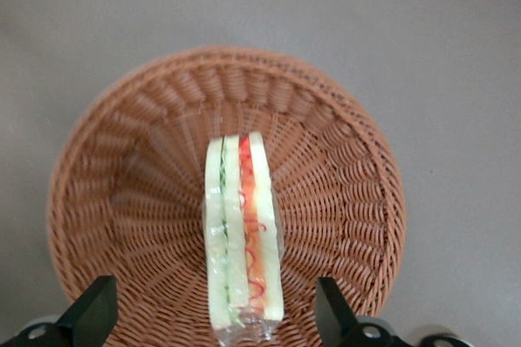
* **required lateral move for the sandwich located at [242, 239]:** Right
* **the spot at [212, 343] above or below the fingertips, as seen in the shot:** Below
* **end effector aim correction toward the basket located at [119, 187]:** 10.3 centimeters to the left, 1.4 centimeters up
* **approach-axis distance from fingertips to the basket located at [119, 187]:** 15.8 centimeters
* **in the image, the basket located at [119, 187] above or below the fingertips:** Above
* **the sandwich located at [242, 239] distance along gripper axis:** 6.7 centimeters
